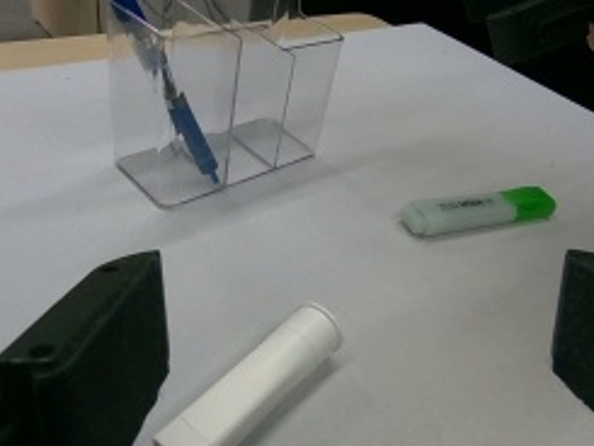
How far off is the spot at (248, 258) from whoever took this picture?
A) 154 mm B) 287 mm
B) 287 mm
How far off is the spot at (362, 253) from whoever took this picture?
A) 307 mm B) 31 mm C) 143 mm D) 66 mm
A) 307 mm
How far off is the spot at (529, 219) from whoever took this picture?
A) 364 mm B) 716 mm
A) 364 mm
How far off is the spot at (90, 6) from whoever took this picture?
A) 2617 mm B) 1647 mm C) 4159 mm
B) 1647 mm
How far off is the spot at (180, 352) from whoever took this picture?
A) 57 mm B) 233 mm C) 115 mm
B) 233 mm
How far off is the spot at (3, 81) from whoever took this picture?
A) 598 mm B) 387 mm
B) 387 mm
